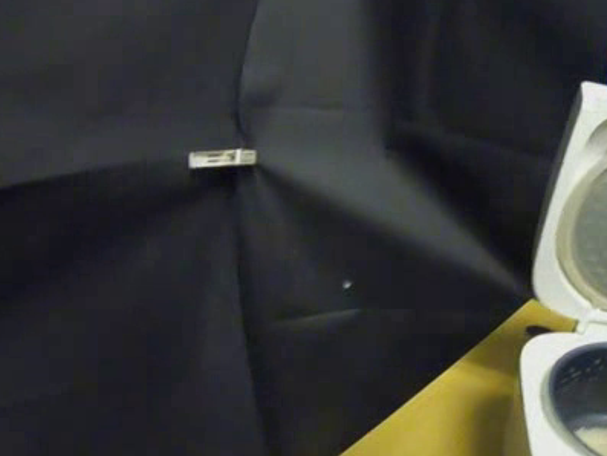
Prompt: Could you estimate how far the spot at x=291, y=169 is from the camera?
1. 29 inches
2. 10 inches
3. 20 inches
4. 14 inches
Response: 1.

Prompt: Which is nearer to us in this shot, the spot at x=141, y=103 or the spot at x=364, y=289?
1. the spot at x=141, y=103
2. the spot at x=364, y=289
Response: 1.

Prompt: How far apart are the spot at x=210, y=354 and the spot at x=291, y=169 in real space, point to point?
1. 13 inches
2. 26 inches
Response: 1.

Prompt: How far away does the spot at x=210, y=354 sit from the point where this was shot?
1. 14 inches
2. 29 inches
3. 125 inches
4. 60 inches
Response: 2.

